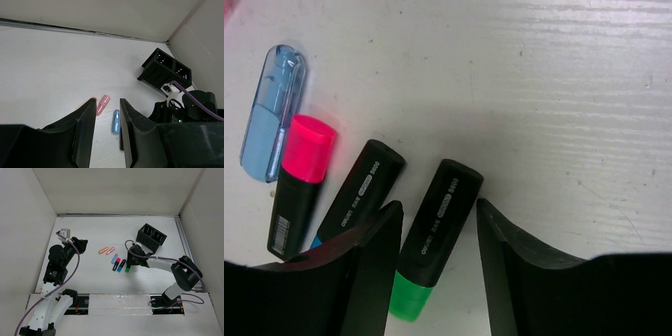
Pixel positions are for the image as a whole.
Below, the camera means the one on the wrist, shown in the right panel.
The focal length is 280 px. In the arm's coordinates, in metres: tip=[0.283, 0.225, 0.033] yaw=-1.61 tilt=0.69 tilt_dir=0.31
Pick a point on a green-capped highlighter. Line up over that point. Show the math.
Green-capped highlighter: pixel (444, 203)
Where the gripper would land: (439, 205)
Offset right in the image: about 0.004 m
Offset up in the image: about 0.003 m
Image right, in the arm's axes = (cos(yaw), sin(yaw)) = (cos(-1.61), sin(-1.61)) = (-0.039, -0.999)
Image up, in the arm's axes = (-sin(yaw), cos(yaw)) = (0.999, -0.039)
Move = offset right * image right + offset up * image up = 0.004 * (-0.039, -0.999) + 0.003 * (0.999, -0.039) = (0.003, -0.004) m
Goal = tip + move = (0.283, 0.225) + (0.003, -0.004) = (0.286, 0.221) m
Length of the move = sqrt(0.003^2 + (-0.004)^2) = 0.005 m
Lined up before the move (within 0.02 m)? 0.005 < 0.02, so yes
